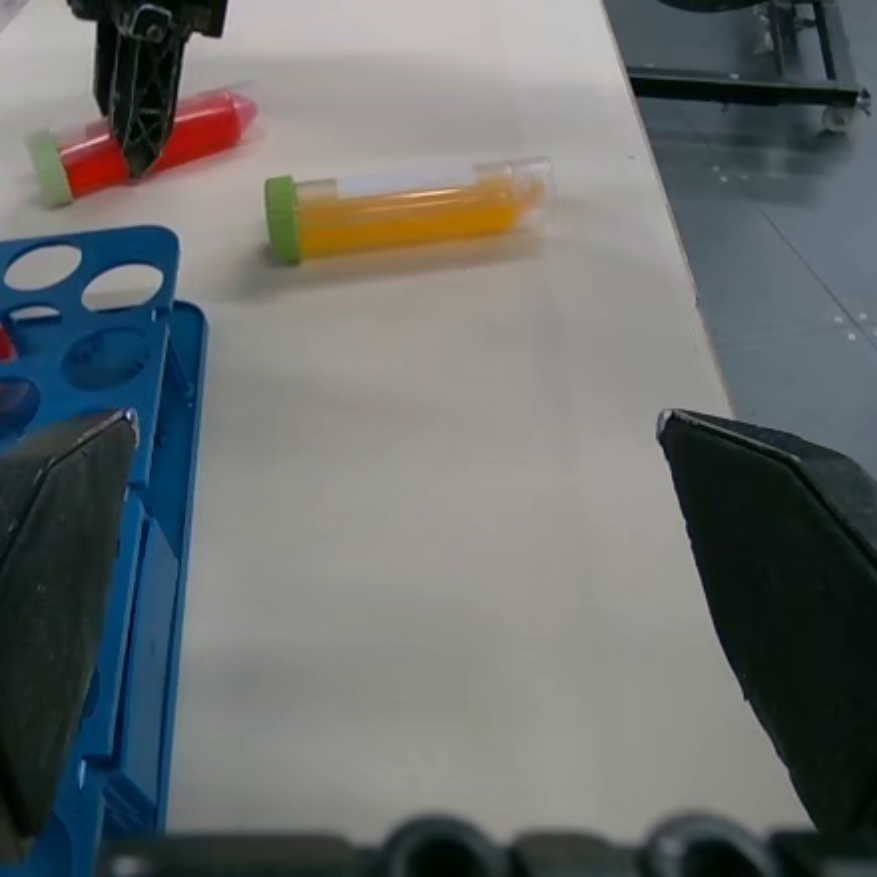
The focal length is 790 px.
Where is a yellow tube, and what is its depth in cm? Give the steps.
Pixel: (391, 210)
Opposite edges: (267, 221), (549, 200)
Apparent span = sqrt((549 - 267)**2 + (221 - 200)**2) = 283 px
Physical span ~ 11.8 cm
Depth = focal length * physical span / apparent span = 790 * 11.8 / 283 = 32.9 cm
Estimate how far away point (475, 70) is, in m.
0.435
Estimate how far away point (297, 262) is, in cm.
33.3
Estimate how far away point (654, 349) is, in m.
0.279
